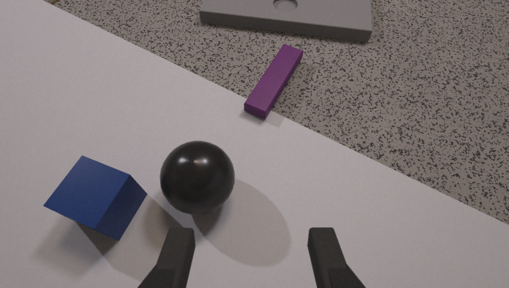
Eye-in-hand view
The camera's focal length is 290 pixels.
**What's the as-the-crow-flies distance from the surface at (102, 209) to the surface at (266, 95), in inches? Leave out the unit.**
5

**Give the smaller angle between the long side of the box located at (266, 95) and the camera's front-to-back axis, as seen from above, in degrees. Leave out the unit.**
26

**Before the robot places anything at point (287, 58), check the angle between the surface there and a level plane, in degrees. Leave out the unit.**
0

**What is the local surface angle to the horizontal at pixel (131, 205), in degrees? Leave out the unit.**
90

